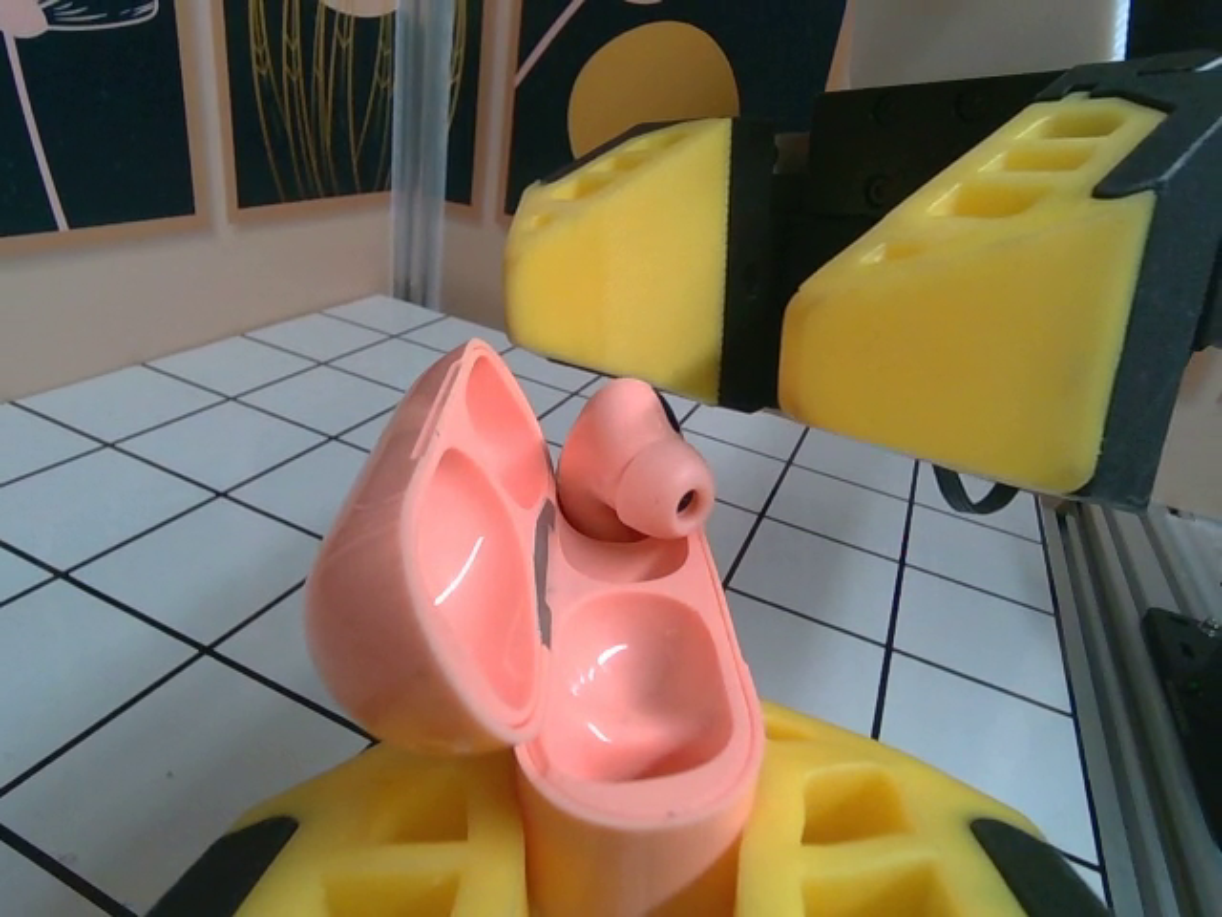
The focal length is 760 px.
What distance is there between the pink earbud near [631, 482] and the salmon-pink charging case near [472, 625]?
Taking depth into account, the pink earbud near [631, 482] and the salmon-pink charging case near [472, 625] are 29mm apart.
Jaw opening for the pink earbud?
The estimated width of the pink earbud is 17mm.
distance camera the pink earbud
The z-distance from the camera to the pink earbud is 87mm.
